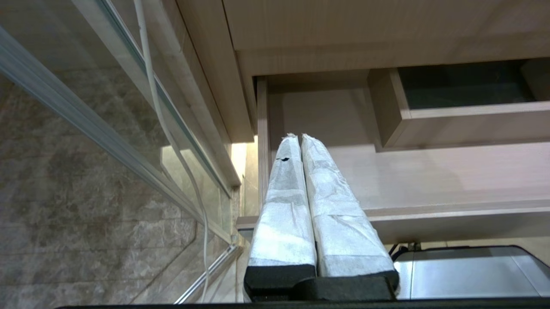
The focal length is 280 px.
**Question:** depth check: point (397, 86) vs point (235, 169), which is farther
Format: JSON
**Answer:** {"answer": "point (235, 169)"}

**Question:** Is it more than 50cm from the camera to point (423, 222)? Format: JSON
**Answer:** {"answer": false}

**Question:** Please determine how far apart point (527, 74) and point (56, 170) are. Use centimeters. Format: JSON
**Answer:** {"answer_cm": 127}

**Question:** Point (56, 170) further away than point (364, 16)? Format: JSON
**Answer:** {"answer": true}

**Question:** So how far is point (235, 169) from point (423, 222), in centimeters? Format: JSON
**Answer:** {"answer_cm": 44}

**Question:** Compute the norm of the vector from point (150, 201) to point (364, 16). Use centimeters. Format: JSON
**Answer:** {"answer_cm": 69}

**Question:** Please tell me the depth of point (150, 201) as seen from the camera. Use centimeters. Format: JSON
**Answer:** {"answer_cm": 76}

